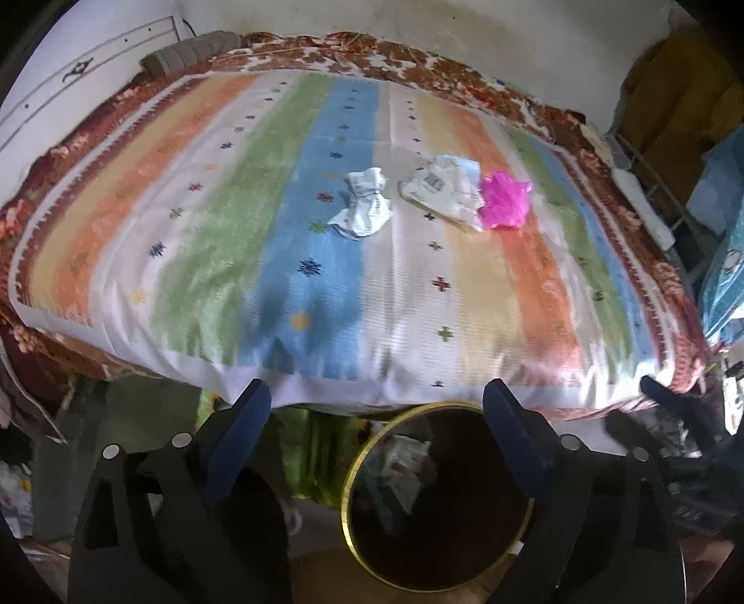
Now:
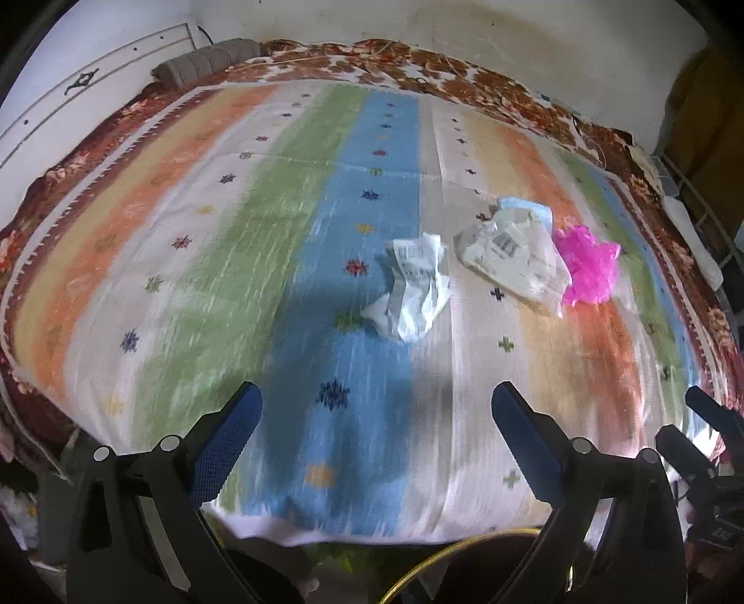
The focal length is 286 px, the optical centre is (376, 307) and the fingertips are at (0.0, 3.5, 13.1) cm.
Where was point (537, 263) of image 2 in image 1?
[459, 194]
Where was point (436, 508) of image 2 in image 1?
[385, 350]
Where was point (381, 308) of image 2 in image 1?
[342, 218]
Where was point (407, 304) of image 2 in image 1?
[359, 212]
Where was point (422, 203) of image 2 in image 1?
[374, 160]
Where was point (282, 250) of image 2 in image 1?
[271, 188]
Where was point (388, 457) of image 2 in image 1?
[348, 308]
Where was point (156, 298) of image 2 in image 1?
[179, 220]
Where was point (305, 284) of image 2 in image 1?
[289, 207]
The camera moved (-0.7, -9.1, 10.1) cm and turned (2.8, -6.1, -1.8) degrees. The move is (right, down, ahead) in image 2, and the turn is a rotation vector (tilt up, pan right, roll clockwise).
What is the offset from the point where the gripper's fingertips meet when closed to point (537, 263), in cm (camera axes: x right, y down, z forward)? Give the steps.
In image 1: (459, 194)
Lens distortion: too large to triangulate
Depth by eye: about 24.5 cm
Right of the camera: about 15.7 cm
Down from the camera: about -4.3 cm
Offset = (right, down, depth) - fingertips = (15.7, -4.3, 24.5) - (0.0, 3.5, 13.1) = (15.7, -7.8, 11.4) cm
Would closing now pinch that exact spot? no
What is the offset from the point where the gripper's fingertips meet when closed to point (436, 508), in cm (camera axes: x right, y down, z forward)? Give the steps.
In image 1: (385, 350)
Lens distortion: too large to triangulate
Depth by eye: about 16.6 cm
Right of the camera: about 4.3 cm
Down from the camera: about 14.6 cm
Offset = (right, down, depth) - fingertips = (4.3, 14.6, 16.6) - (0.0, 3.5, 13.1) = (4.3, 11.1, 3.5) cm
Would closing now pinch that exact spot? no
